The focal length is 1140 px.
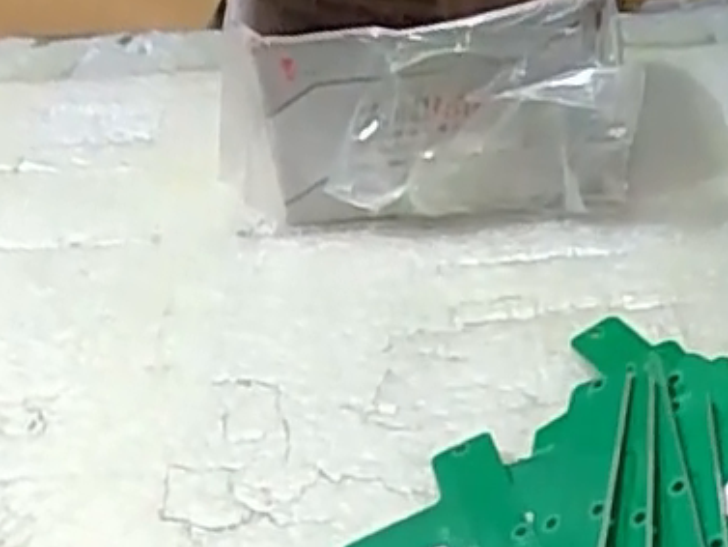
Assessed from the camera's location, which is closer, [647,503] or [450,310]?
[647,503]

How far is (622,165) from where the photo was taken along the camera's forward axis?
39.1 centimetres

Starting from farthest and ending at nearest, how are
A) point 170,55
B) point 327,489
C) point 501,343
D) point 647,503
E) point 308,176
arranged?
point 170,55 → point 308,176 → point 501,343 → point 327,489 → point 647,503

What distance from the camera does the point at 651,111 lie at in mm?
460

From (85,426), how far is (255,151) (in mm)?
112

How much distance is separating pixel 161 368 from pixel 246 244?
0.07m

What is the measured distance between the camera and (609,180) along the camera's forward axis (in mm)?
394

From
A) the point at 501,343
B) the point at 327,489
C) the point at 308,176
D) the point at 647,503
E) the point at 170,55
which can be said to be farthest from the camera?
the point at 170,55

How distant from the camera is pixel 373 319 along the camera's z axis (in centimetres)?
37.1

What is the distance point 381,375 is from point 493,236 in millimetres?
75

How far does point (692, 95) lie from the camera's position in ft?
1.51

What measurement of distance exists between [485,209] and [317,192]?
2.36 inches

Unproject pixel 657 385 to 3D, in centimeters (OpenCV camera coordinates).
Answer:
(7.8, 3.0, 30.0)

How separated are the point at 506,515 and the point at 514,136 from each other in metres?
0.14

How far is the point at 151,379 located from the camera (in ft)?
1.20

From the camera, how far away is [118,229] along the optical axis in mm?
420

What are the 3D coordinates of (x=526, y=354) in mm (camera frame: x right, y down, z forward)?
(51, 25, 355)

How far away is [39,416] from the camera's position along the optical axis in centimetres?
35.7

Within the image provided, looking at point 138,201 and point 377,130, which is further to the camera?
point 138,201

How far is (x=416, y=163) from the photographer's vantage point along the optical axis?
393 mm

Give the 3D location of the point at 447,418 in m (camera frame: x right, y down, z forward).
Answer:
(0.025, 0.043, 0.341)

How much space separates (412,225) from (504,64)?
6.7cm

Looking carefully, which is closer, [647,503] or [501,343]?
[647,503]
